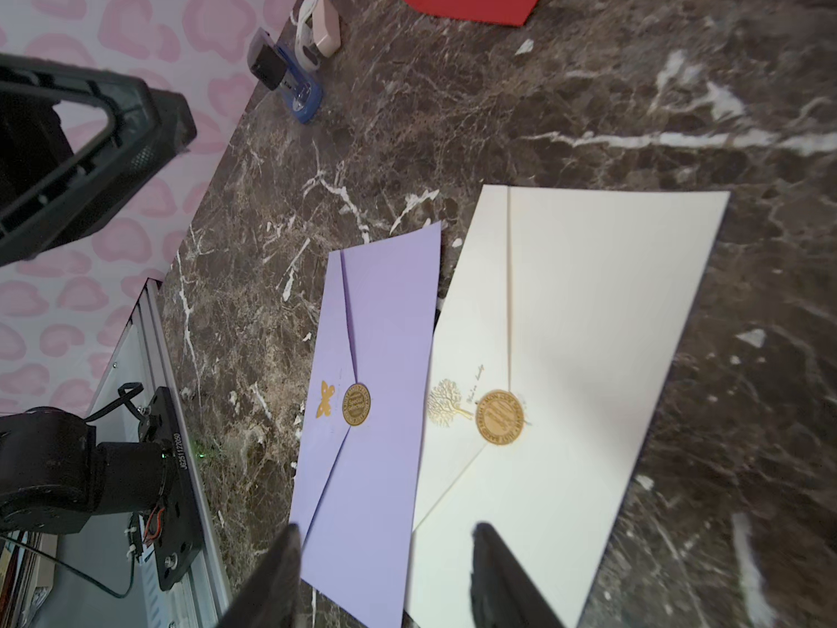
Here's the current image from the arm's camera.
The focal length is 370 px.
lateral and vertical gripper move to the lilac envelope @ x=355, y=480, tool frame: 1.9 cm to the left; 9.8 cm down.
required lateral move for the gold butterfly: Left.
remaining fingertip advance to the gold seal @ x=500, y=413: 8.9 cm.
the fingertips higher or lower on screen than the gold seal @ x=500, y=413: Lower.
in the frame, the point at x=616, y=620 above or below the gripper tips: Below.
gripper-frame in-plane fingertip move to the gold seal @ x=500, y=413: 5.8 cm to the right; 3.0 cm down.
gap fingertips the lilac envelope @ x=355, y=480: 14.9 cm.
